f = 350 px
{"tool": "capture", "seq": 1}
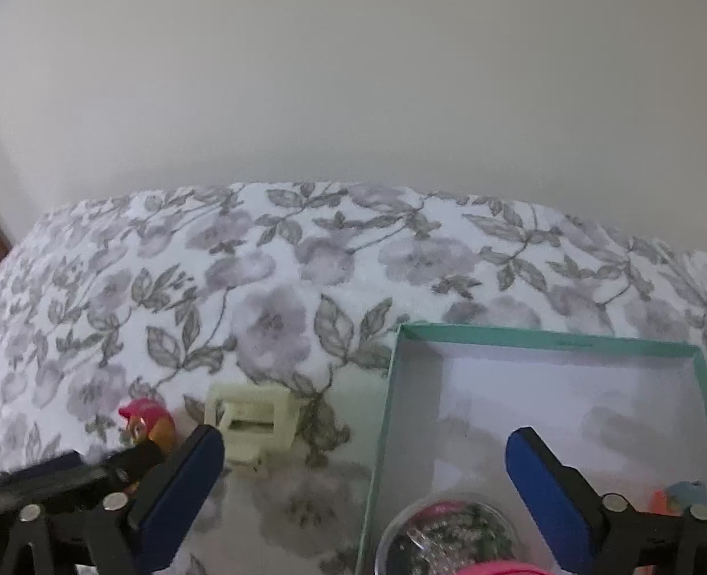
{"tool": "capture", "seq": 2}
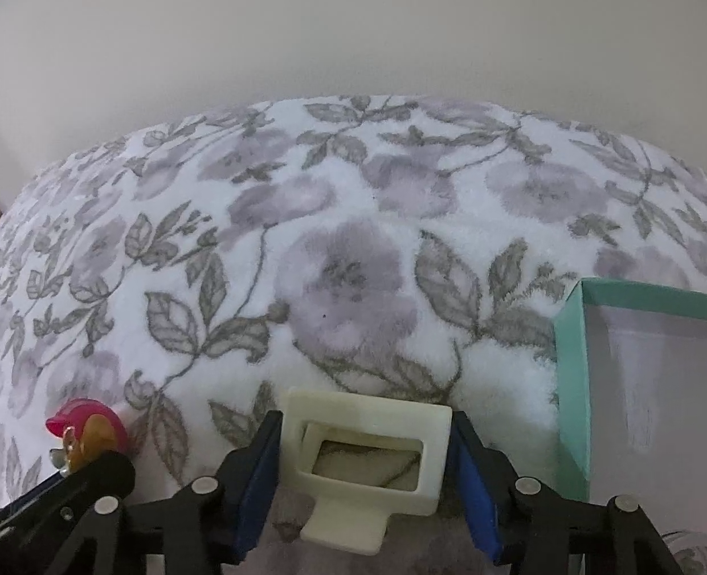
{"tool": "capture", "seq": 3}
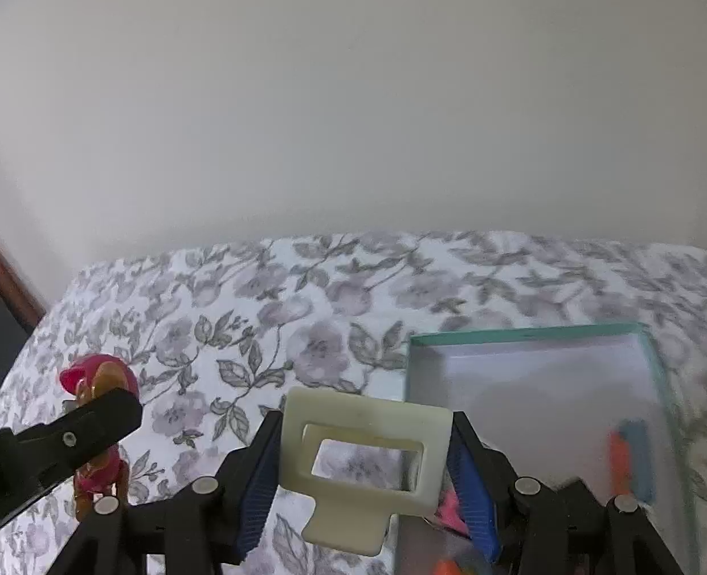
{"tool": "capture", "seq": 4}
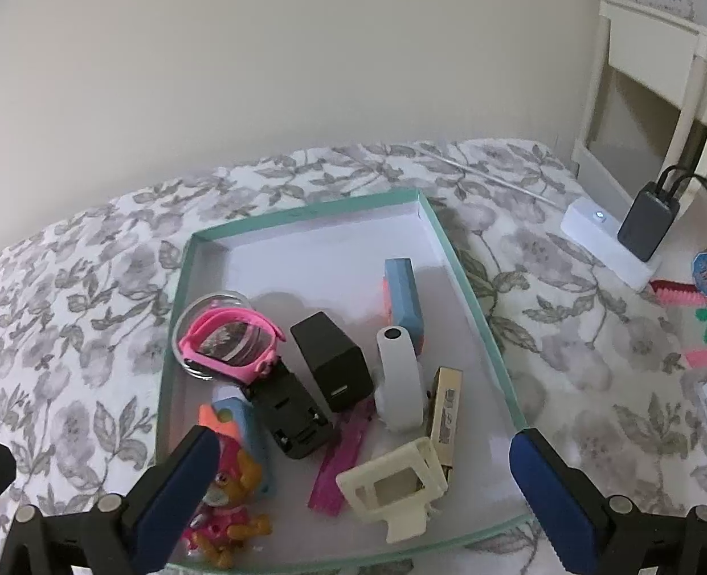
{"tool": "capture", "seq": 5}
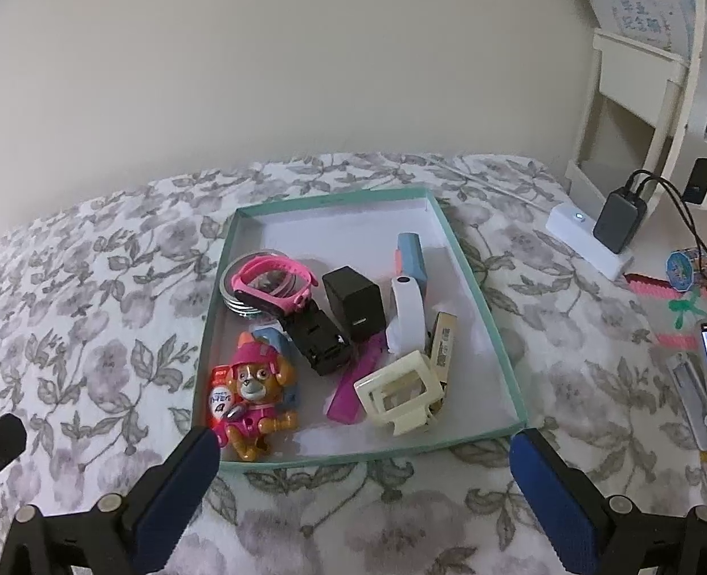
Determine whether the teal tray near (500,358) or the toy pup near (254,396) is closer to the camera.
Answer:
The toy pup
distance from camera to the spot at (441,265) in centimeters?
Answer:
Roughly 34.5 cm
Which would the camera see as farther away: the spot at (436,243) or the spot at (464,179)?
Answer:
The spot at (464,179)
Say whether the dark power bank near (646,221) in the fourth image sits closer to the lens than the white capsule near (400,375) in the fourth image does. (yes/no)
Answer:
No
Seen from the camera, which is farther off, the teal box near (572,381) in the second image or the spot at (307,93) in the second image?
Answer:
The spot at (307,93) in the second image
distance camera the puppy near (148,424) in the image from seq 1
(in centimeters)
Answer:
Roughly 17.2 cm
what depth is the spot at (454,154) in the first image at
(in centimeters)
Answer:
Roughly 33.4 cm
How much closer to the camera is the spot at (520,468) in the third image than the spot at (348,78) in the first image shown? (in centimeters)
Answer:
9.6 cm
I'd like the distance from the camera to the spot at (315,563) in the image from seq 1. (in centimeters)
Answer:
Roughly 13.9 cm
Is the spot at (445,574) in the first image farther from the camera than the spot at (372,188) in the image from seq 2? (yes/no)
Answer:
No
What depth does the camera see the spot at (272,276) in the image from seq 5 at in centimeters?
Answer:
Roughly 30.7 cm
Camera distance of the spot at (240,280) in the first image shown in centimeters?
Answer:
Roughly 28.9 cm
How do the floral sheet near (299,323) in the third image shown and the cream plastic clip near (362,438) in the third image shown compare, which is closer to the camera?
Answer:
The cream plastic clip
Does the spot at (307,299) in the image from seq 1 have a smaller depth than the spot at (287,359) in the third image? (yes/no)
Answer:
Yes
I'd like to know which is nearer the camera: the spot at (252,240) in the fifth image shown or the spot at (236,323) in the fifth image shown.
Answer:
The spot at (236,323) in the fifth image shown
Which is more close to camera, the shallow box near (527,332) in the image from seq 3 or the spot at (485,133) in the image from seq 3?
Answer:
The shallow box near (527,332) in the image from seq 3
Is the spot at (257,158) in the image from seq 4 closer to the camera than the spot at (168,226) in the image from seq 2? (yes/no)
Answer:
No
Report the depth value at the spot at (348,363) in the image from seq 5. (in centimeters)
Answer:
Roughly 26.2 cm
